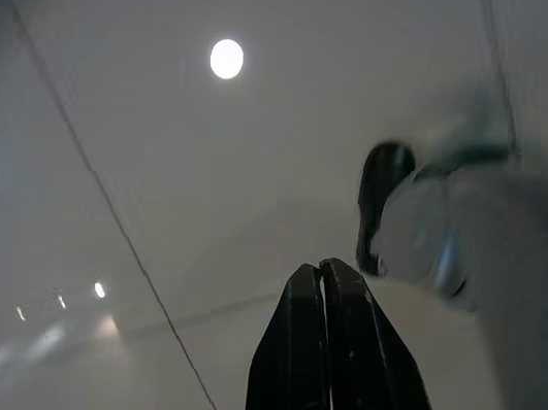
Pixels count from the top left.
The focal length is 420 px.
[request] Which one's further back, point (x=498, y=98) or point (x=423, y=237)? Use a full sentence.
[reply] Between point (x=423, y=237) and point (x=498, y=98), the one that lies farther from the camera is point (x=498, y=98).
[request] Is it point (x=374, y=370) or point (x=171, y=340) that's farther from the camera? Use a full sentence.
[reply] As for point (x=374, y=370) and point (x=171, y=340), the farther away is point (x=171, y=340).
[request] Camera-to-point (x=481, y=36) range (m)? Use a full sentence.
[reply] The camera is separated from point (x=481, y=36) by 0.529 m.
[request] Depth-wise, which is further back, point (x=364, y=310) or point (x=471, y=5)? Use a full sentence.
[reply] In terms of distance to the camera, between point (x=364, y=310) and point (x=471, y=5) the larger belongs to point (x=471, y=5).
